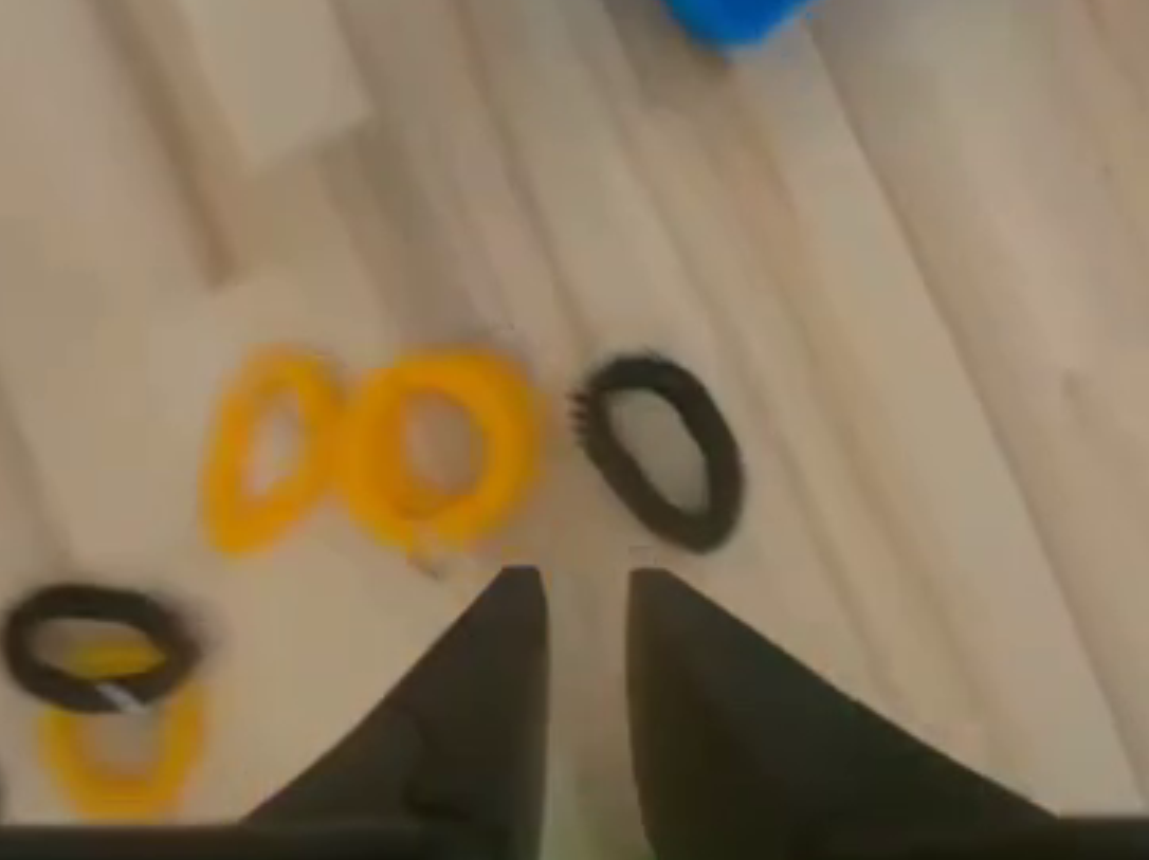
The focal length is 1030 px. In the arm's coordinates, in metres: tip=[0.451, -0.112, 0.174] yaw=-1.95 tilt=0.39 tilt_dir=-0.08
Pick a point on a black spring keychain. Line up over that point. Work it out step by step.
Black spring keychain: pixel (687, 528)
Where the gripper would land: (603, 512)
Gap right in the picture ≈ 0.023 m
Gap up in the picture ≈ -0.004 m
Picture right, in the arm's axes = (cos(yaw), sin(yaw)) = (cos(-1.95), sin(-1.95)) = (-0.370, -0.929)
Picture up, in the arm's axes = (-sin(yaw), cos(yaw)) = (0.929, -0.370)
Move = gap right × picture right + gap up × picture up = 0.023 × (-0.370, -0.929) + (-0.004) × (0.929, -0.370) = (-0.012, -0.020) m
New position = tip + move = (0.451, -0.112) + (-0.012, -0.020) = (0.439, -0.132) m
Length of the move = √((-0.012)² + (-0.020)²) = 0.023 m
Lined up before the move (within 0.02 m)? 0.023 ≥ 0.02, so no
